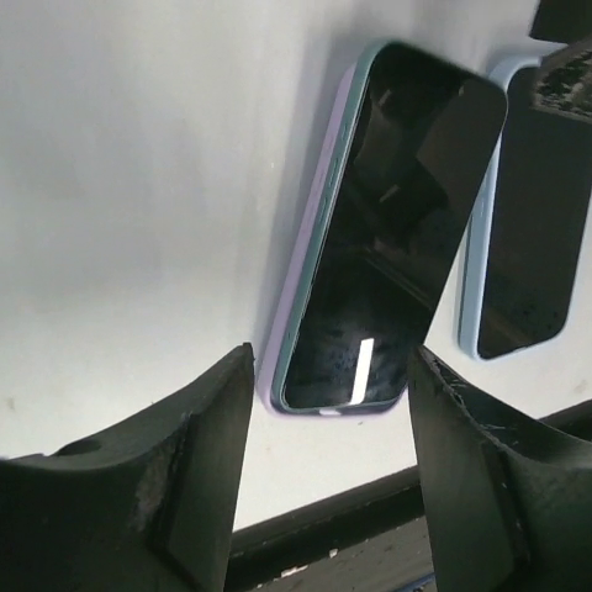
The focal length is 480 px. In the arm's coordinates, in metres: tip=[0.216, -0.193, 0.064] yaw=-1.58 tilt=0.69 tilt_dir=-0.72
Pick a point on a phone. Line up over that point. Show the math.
Phone: pixel (417, 122)
Going straight down, the gripper lands at: (264, 298)
Offset right in the image ≈ 0.054 m
Offset up in the image ≈ 0.067 m
Image right, in the arm's axes = (cos(yaw), sin(yaw)) = (cos(-1.58), sin(-1.58)) = (-0.009, -1.000)
Image up, in the arm's axes = (-sin(yaw), cos(yaw)) = (1.000, -0.009)
Move = offset right × image right + offset up × image up = 0.054 × (-0.009, -1.000) + 0.067 × (1.000, -0.009) = (0.067, -0.055) m
New position = tip + move = (0.216, -0.193) + (0.067, -0.055) = (0.283, -0.248) m
Distance to move = √(0.067² + (-0.055)²) = 0.087 m
Lined up already (within 0.02 m)? 0.087 ≥ 0.02, so no
